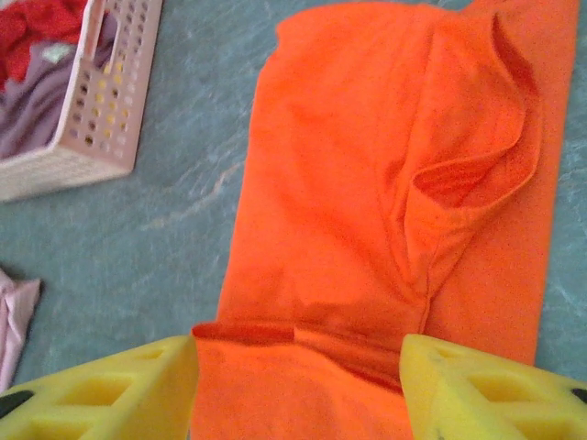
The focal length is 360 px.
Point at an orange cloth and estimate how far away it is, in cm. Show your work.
Location: (394, 217)
Opposite edges: (241, 200), (548, 240)
Size in the image = √((548 − 241)² + (240 − 200)²) = 310 px
Real size ≈ 18.6 cm
Depth = focal length × real size / size in the image = 360 × 18.6 / 310 = 21.6 cm
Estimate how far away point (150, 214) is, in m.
0.342
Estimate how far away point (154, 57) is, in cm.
40.6
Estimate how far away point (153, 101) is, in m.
0.384
